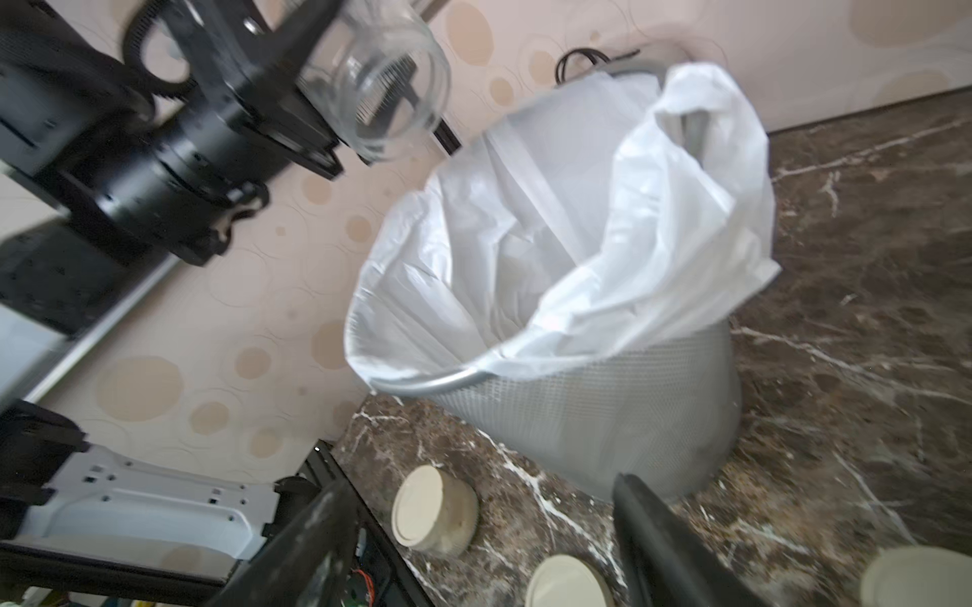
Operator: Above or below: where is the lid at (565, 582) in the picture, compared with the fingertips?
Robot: below
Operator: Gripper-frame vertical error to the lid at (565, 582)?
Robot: 26.4 centimeters down
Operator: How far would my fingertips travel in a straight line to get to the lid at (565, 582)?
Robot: 29.4 centimeters
